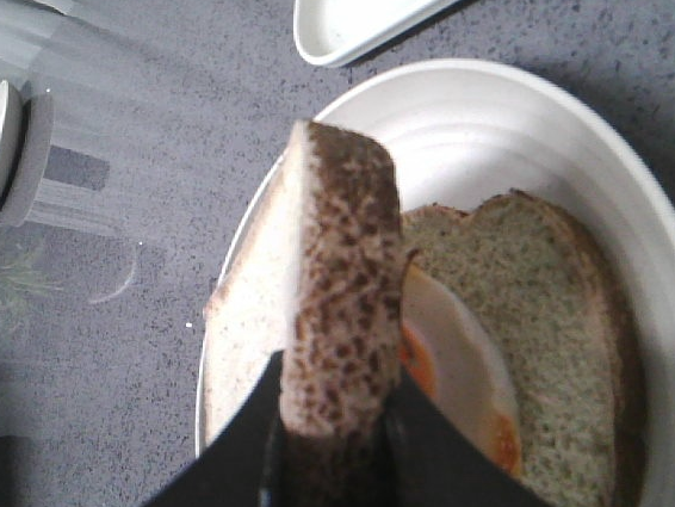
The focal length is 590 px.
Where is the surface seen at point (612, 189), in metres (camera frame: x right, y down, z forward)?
(0.060, -0.014, 0.130)

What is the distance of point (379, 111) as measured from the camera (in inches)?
8.07

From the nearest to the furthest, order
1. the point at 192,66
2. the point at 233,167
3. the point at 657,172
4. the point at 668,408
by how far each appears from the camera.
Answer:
the point at 668,408 < the point at 657,172 < the point at 233,167 < the point at 192,66

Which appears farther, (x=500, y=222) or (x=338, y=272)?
(x=500, y=222)

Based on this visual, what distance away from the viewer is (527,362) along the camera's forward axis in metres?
0.142

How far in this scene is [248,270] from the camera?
15.6cm

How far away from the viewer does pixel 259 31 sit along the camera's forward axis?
1.078ft

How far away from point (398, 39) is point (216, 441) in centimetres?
19.4

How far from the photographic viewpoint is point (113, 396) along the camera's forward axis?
1.219 ft

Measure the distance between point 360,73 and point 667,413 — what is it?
0.176 metres

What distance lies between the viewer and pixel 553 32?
180mm

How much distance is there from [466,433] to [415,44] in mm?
151

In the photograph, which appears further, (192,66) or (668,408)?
(192,66)

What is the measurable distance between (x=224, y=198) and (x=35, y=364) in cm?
32.6

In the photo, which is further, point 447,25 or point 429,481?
point 447,25

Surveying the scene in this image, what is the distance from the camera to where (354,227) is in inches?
3.63

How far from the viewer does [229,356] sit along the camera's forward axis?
0.159 metres

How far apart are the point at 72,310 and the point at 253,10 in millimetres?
286

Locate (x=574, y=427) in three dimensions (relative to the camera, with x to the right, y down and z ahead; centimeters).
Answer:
(5.2, 3.8, 13.2)

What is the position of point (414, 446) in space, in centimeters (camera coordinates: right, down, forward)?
(1.0, 2.5, 7.8)

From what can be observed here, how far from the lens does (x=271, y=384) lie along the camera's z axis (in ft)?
0.319

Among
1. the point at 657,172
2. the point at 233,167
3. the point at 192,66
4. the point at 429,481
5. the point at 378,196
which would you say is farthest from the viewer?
the point at 192,66

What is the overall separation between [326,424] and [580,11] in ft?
0.495
